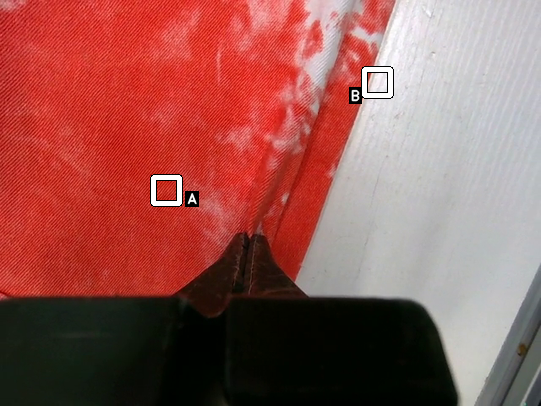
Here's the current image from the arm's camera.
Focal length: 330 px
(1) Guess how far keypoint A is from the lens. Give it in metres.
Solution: 0.144m.
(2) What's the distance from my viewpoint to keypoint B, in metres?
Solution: 0.141m.
